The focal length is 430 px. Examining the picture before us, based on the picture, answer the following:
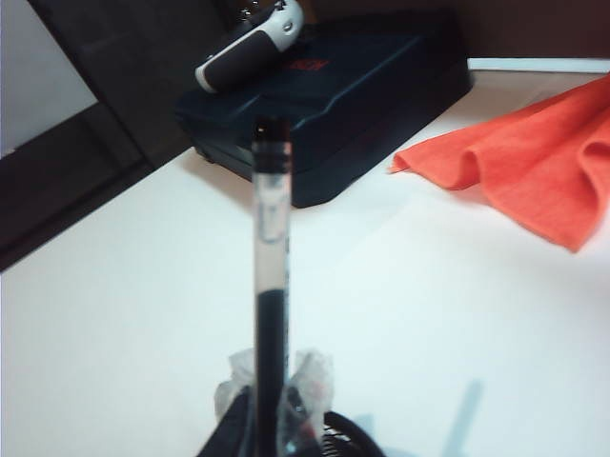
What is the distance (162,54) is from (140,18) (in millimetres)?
218

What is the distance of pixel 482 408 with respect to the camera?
23.4 centimetres

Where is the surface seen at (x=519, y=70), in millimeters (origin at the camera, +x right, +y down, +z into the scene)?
(241, -180, 502)

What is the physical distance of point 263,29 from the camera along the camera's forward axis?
0.535 meters

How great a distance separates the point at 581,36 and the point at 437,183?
19.7cm

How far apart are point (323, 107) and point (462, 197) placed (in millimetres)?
156

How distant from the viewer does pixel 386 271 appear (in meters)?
0.343

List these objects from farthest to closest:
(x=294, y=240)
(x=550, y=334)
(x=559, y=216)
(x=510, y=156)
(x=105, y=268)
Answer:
(x=105, y=268) → (x=294, y=240) → (x=510, y=156) → (x=559, y=216) → (x=550, y=334)

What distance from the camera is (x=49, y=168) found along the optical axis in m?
2.333

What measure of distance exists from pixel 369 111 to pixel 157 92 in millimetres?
2521

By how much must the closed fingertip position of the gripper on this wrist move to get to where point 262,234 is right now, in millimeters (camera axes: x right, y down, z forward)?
(-1, -36, -9)

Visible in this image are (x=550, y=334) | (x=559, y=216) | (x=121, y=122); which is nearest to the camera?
(x=550, y=334)

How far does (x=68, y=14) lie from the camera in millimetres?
2261

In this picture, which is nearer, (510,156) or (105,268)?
(510,156)

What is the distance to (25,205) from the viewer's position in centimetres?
227.2

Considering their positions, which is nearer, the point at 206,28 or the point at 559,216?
the point at 559,216

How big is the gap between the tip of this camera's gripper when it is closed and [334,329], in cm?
22.7

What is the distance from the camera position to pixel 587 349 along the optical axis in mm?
235

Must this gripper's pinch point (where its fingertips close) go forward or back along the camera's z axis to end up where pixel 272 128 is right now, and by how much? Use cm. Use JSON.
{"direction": "back", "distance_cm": 1.7}

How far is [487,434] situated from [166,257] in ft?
1.285

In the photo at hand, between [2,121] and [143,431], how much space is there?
2360 mm

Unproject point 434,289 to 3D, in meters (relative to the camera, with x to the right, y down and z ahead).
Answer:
(0.088, 0.045, 0.310)

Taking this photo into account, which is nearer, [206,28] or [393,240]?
[393,240]

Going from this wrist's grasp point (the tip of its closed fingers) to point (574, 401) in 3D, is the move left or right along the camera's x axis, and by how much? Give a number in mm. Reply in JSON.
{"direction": "right", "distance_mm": 142}

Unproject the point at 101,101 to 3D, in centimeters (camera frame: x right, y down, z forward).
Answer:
(-117.5, -70.8, 245.1)

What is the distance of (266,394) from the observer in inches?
3.71

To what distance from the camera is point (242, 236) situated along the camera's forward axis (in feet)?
1.555
